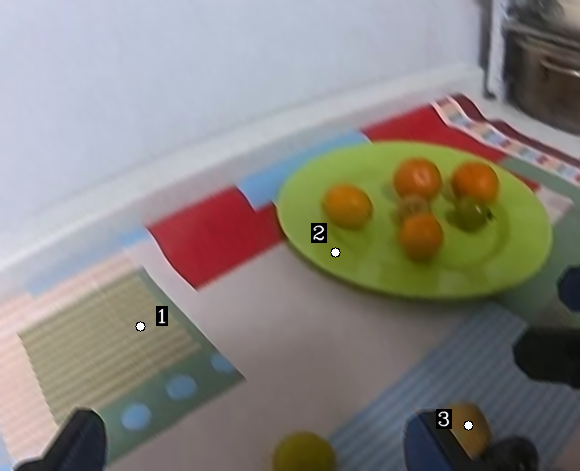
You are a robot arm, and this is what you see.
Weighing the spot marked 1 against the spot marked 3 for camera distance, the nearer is the spot marked 3.
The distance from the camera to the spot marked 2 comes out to 30.4 cm.
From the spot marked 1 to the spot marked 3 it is 20.4 cm.
